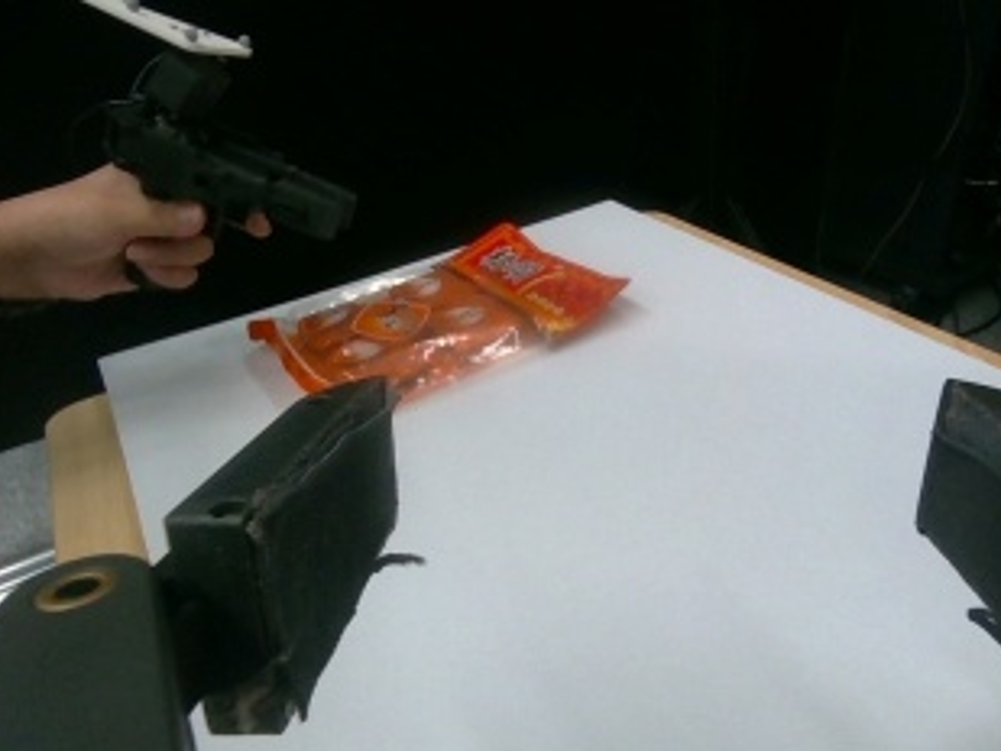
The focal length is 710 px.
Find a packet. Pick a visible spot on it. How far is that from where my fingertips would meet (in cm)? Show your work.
Where the fingertips would meet: at (644, 428), depth ≈ 11.2 cm
Packet: at (416, 331), depth ≈ 51.6 cm
Forward = object depth - fingertip depth = 51.6 - 11.2 = 40.4 cm
Right of the fingertips ≈ -13.5 cm
Down from the fingertips ≈ -4.7 cm
Total distance = √(forward² + right² + down²) = √(40.4² + (-13.5)² + (-4.7)²) = 42.9 cm
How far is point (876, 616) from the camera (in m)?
0.317
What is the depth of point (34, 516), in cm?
131.9
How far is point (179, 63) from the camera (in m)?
0.406
